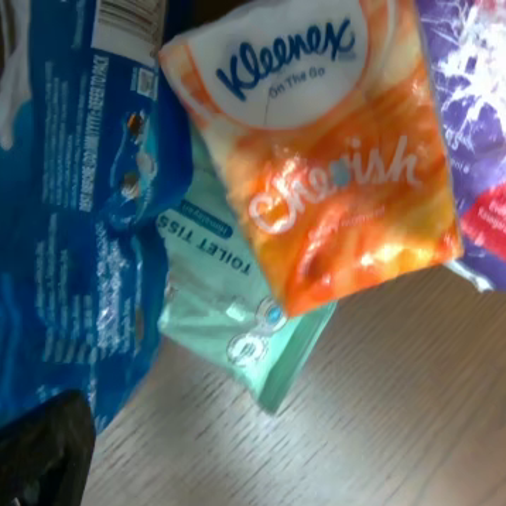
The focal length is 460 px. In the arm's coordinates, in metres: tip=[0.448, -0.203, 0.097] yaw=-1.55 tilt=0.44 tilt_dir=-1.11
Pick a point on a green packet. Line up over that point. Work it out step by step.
Green packet: at (224, 318)
Spot straight below the gripper: (230, 304)
Error right in the image ≈ -0.002 m
Error up in the image ≈ -0.005 m
Image right, in the arm's axes = (cos(yaw), sin(yaw)) = (cos(-1.55), sin(-1.55)) = (0.021, -1.000)
Image up, in the arm's axes = (-sin(yaw), cos(yaw)) = (1.000, 0.021)
Move = error right × image right + error up × image up = -0.002 × (0.021, -1.000) + (-0.005) × (1.000, 0.021) = (-0.005, 0.002) m
Target = tip + move = (0.448, -0.203) + (-0.005, 0.002) = (0.443, -0.201) m
Distance to move = √((-0.005)² + 0.002²) = 0.005 m
Lined up before moving (within 0.02 m)? 0.005 < 0.02, so yes
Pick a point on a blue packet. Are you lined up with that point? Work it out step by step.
Blue packet: at (79, 167)
Spot straight below the gripper: (230, 304)
Error right in the image ≈ -0.041 m
Error up in the image ≈ 0.050 m
Image right, in the arm's axes = (cos(yaw), sin(yaw)) = (cos(-1.55), sin(-1.55)) = (0.021, -1.000)
Image up, in the arm's axes = (-sin(yaw), cos(yaw)) = (1.000, 0.021)
Move = error right × image right + error up × image up = -0.041 × (0.021, -1.000) + 0.050 × (1.000, 0.021) = (0.049, 0.042) m
Target = tip + move = (0.448, -0.203) + (0.049, 0.042) = (0.497, -0.161) m
Distance to move = √(0.049² + 0.042²) = 0.065 m
Lined up (within 0.02 m)? 0.065 ≥ 0.02, so no
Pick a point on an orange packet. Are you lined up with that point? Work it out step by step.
Orange packet: at (298, 79)
Spot straight below the gripper: (230, 304)
Error right in the image ≈ 0.010 m
Error up in the image ≈ 0.070 m
Image right, in the arm's axes = (cos(yaw), sin(yaw)) = (cos(-1.55), sin(-1.55)) = (0.021, -1.000)
Image up, in the arm's axes = (-sin(yaw), cos(yaw)) = (1.000, 0.021)
Move = error right × image right + error up × image up = 0.010 × (0.021, -1.000) + 0.070 × (1.000, 0.021) = (0.070, -0.009) m
Target = tip + move = (0.448, -0.203) + (0.070, -0.009) = (0.518, -0.212) m
Distance to move = √(0.070² + (-0.009)²) = 0.071 m
Lined up (within 0.02 m)? 0.071 ≥ 0.02, so no
